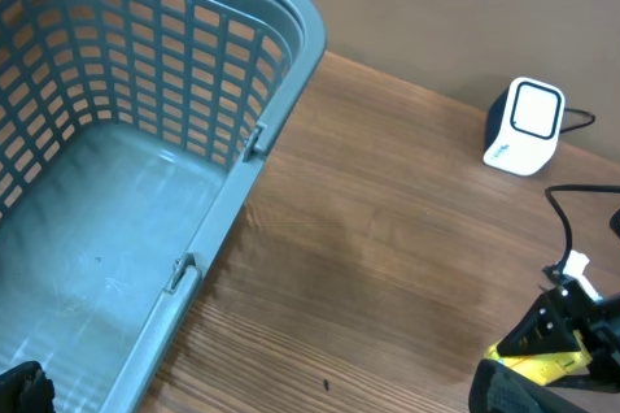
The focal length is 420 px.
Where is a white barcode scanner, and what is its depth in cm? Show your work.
Pixel: (524, 118)
Opposite edges: (512, 173), (533, 79)
Span in pixels = √((533 − 512)² + (173 − 79)²) = 96 px
Physical span ≈ 14.4 cm
Distance from the camera = focal length × physical span ÷ span in pixels = 420 × 14.4 ÷ 96 = 63.0 cm
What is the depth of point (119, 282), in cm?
47.6
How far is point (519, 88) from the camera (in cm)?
63.9
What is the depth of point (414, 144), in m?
0.67
